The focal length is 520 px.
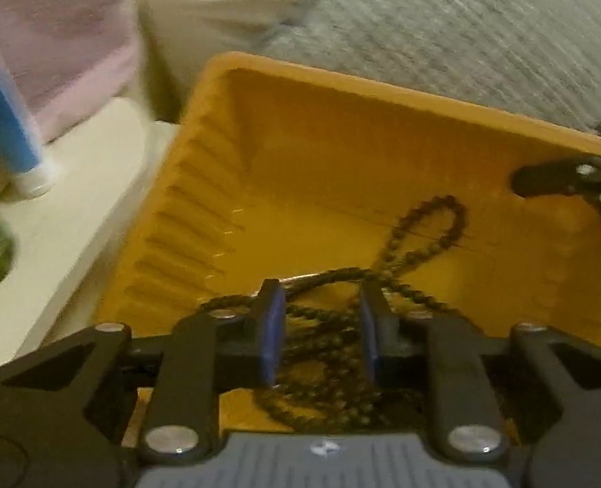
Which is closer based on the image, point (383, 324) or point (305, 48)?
point (383, 324)

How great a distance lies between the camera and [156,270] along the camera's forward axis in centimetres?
28.8

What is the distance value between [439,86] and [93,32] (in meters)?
0.247

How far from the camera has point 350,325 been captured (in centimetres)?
28.8

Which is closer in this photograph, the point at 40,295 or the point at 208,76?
the point at 40,295

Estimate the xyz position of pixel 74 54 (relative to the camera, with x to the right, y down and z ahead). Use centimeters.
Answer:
(-14.9, -11.8, 29.7)

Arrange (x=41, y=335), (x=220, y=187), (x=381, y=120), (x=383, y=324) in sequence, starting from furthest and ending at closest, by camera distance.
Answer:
(x=220, y=187), (x=381, y=120), (x=41, y=335), (x=383, y=324)

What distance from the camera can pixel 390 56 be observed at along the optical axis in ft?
1.160

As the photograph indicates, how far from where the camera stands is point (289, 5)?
392 mm

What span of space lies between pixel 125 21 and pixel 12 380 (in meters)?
0.322

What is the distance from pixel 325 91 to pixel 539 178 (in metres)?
0.123

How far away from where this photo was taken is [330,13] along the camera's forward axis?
1.203 feet

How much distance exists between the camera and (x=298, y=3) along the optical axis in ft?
1.278

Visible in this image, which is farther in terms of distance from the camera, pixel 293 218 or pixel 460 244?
pixel 293 218

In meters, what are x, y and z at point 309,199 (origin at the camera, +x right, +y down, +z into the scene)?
(0.005, -0.027, 0.315)

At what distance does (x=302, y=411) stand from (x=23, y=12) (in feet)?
0.904

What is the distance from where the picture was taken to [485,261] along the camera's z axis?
0.910 feet

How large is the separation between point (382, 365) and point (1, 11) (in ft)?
0.892

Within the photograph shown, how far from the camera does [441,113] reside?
24.4 cm

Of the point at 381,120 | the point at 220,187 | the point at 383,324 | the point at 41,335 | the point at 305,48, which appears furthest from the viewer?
the point at 305,48

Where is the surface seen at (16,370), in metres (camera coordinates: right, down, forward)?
(-0.048, 0.023, 0.077)

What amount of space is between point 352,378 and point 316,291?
5.6cm

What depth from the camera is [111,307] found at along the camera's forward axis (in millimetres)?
269
